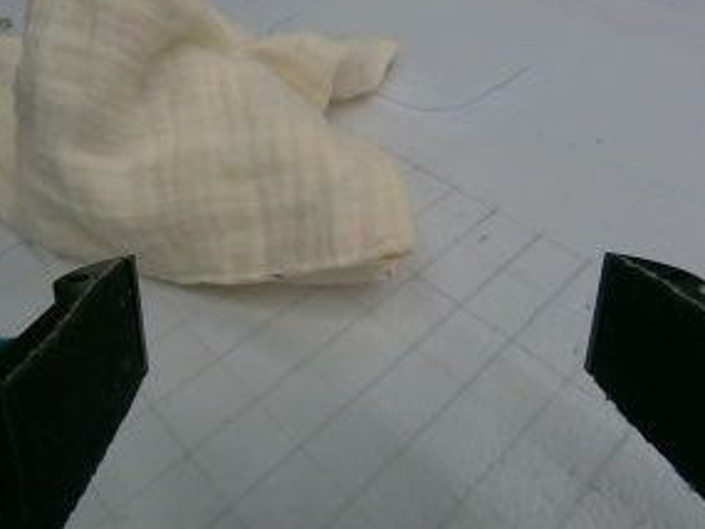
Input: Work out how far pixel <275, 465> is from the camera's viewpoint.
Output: Roughly 0.142 meters.
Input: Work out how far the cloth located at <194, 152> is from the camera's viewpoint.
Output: Roughly 0.173 meters.
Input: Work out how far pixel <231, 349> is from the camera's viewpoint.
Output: Roughly 0.168 meters.
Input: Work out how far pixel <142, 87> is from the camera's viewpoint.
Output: Roughly 0.178 meters.
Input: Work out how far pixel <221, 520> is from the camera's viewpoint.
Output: Roughly 0.132 meters.
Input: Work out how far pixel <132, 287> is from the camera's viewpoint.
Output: Roughly 0.095 meters.
